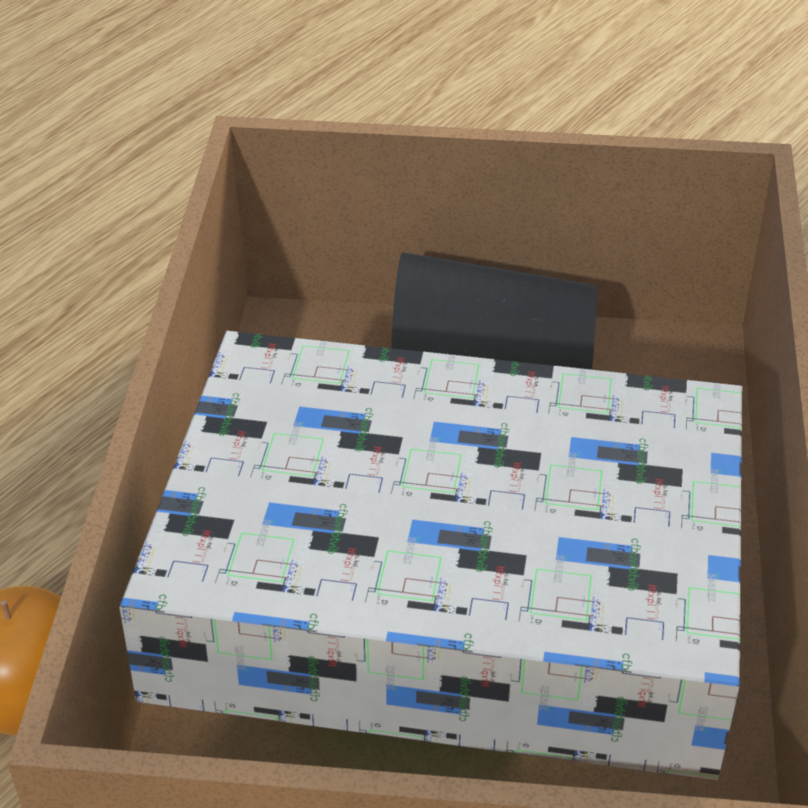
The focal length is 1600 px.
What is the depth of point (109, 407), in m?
0.861
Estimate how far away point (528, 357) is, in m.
0.810
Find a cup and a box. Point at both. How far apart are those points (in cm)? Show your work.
Cup: pixel (492, 313), depth ≈ 80.7 cm
Box: pixel (451, 554), depth ≈ 59.7 cm
Gap in the image plane ≈ 10.5 cm
Depth gap = 80.7 − 59.7 = 21.0 cm
Total distance = √(gap in the image plane² + depth gap²) = √(10.5² + 21.0²) = 23.5 cm
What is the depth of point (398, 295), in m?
0.807
